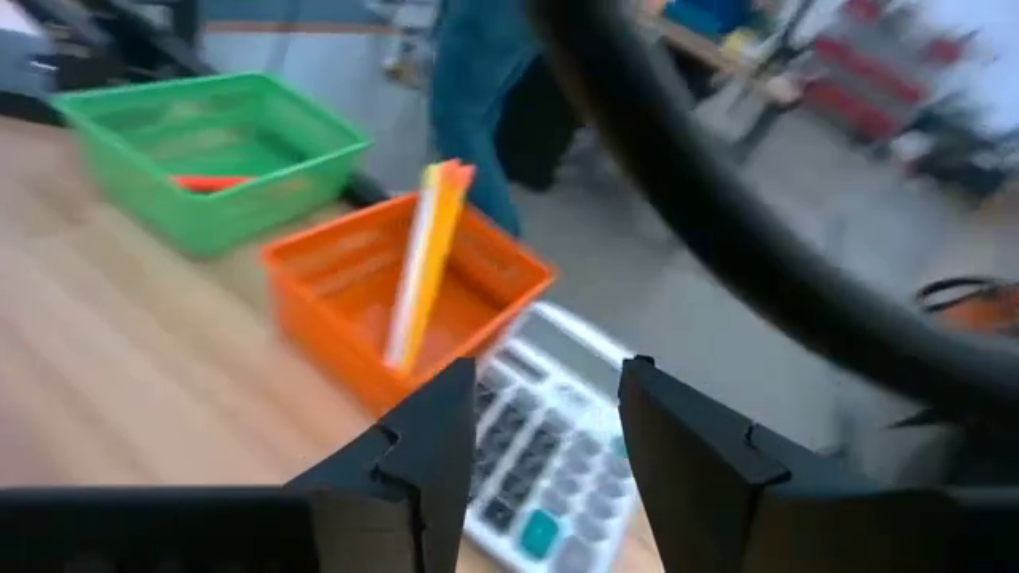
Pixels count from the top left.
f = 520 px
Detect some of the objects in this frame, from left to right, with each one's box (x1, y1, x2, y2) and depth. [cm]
- green plastic basket: [54, 73, 369, 256]; 41.3 cm
- orange marker: [174, 175, 250, 193]; 34.8 cm
- orange plastic basket: [263, 194, 554, 414]; 32.7 cm
- yellow marker: [385, 161, 474, 374]; 36.4 cm
- white calculator: [465, 302, 637, 573]; 27.4 cm

